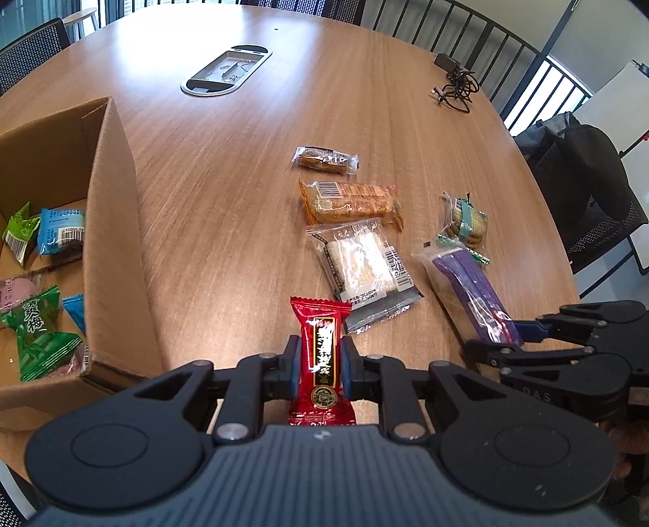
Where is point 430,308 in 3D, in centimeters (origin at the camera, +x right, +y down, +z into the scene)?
(9.6, 3.2, 25.3)

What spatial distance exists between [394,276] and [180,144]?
261mm

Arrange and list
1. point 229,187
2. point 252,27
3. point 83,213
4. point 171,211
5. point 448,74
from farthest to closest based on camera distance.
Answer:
point 448,74, point 252,27, point 229,187, point 171,211, point 83,213

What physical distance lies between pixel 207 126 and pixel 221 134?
1.07 inches

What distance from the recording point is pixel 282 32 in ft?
1.823

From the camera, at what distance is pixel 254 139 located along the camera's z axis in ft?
1.032

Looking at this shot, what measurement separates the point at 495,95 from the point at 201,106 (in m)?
1.909

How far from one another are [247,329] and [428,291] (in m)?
0.160

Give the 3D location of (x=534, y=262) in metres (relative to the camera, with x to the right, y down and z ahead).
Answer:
(0.283, -0.013, 0.331)

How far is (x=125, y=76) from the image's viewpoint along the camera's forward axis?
35.1 centimetres

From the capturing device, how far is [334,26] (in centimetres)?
67.6

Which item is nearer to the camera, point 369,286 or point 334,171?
point 369,286

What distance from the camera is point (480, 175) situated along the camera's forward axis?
0.397m

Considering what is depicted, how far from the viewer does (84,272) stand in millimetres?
97

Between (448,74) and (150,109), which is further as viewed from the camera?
(448,74)

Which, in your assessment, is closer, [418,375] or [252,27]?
[418,375]

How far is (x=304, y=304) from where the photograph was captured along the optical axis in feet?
0.546

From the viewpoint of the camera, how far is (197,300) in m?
0.208

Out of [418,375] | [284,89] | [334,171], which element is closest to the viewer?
[418,375]

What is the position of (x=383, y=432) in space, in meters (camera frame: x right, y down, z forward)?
(0.014, 0.037, 0.061)

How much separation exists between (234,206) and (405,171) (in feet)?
0.691

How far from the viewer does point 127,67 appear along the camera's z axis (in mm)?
369

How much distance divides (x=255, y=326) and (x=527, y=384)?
18.3 cm
